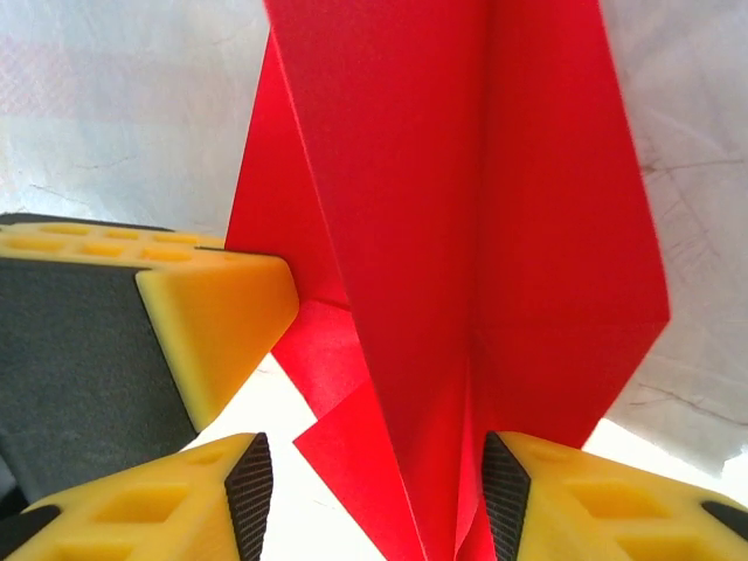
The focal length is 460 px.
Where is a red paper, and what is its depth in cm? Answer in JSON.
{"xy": [440, 178], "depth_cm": 8.6}
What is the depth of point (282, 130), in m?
0.108
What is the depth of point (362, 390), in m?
0.125
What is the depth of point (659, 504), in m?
0.062
